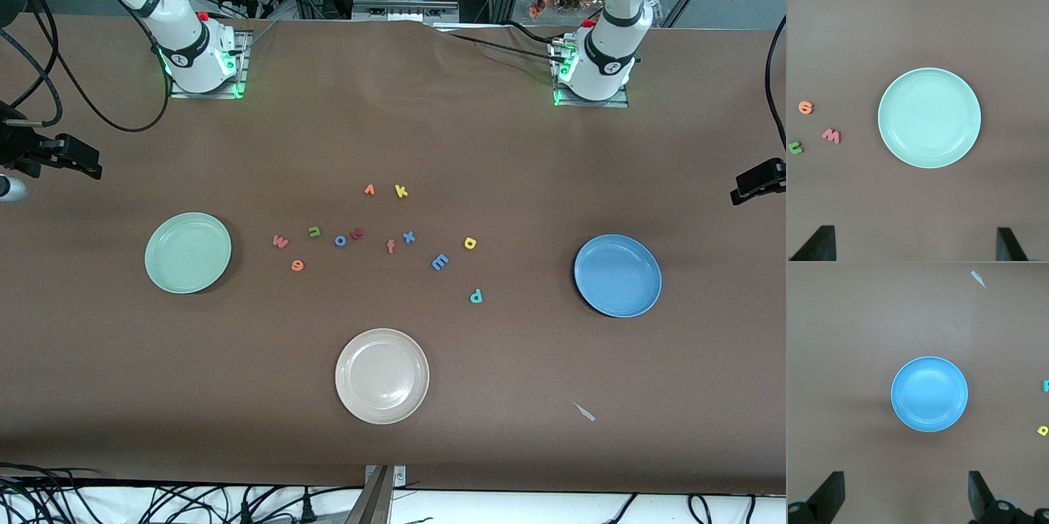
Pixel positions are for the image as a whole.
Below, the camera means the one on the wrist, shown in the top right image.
Operator: How far in front of the tool tip does the pale green plate seen at [929, 118] sit along the tool axis, ignoring sideways offset?
Robot: 396 mm more.
Operator: what correction lines the end effector up with the pale green plate seen at [929, 118]? horizontal and vertical
Robot: Roughly 0 mm right and 46 mm up.
